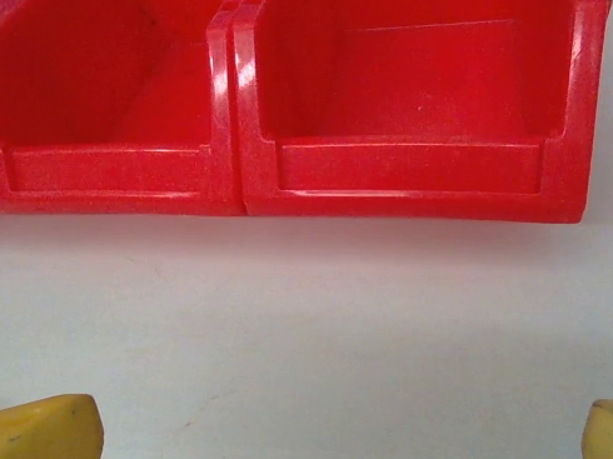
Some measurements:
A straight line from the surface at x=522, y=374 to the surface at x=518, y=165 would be 0.068 m long.
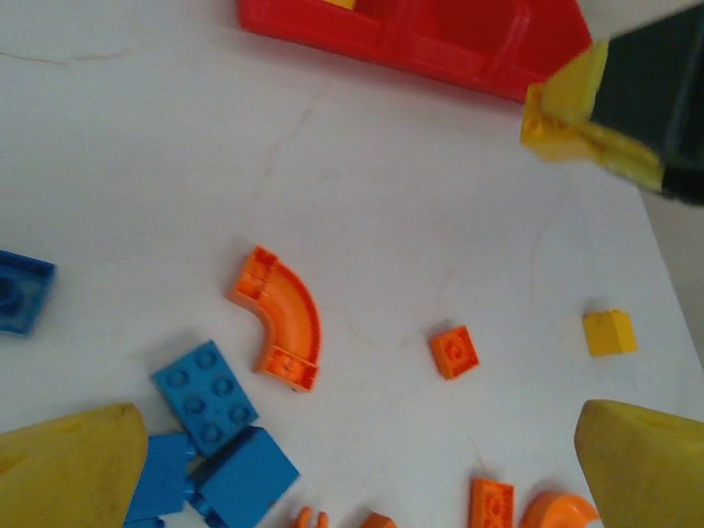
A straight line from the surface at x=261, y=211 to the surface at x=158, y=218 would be 0.062 m long.
